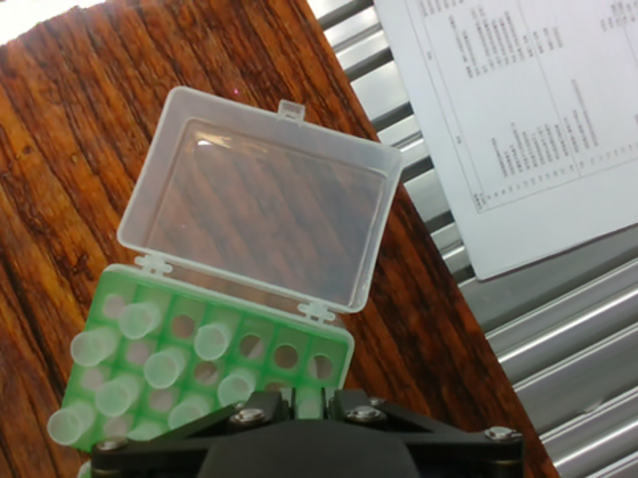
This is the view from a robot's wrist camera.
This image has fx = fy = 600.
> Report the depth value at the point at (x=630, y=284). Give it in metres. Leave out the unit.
0.410
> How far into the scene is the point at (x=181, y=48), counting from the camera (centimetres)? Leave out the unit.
41.6
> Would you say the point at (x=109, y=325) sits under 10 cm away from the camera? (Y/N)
N.
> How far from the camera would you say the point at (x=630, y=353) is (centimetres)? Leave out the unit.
41.1
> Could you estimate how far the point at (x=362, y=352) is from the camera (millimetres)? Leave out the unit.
413
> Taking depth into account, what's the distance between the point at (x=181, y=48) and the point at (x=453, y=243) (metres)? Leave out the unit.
0.231
